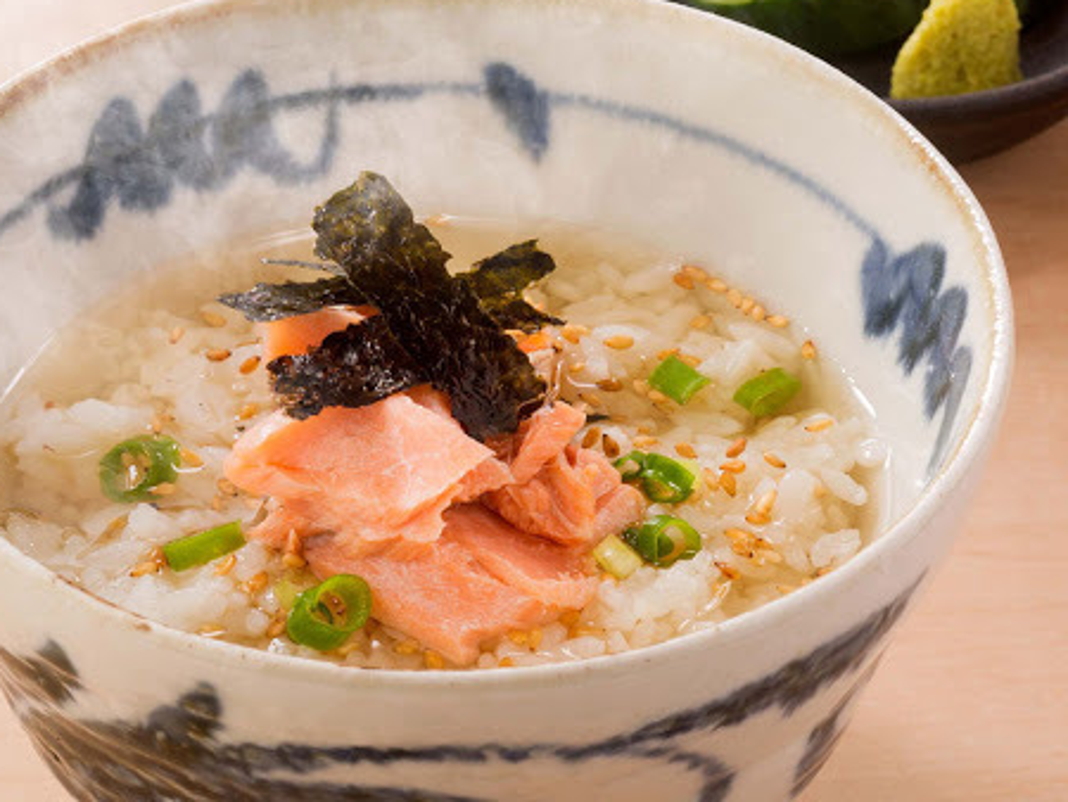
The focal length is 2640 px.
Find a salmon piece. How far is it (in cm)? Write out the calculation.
Location: (463, 582)
Edges: (314, 573), (594, 587)
Size in pixels = √((594 - 314)² + (587 - 573)²) = 280 px
True size ≈ 2.7 cm
Depth = focal length × true size / size in pixels = 2640 × 2.7 / 280 = 25.5 cm
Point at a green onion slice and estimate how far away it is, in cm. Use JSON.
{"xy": [331, 613], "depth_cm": 25.4}
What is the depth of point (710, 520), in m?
0.273
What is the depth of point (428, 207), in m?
0.314
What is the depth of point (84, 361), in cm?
29.4
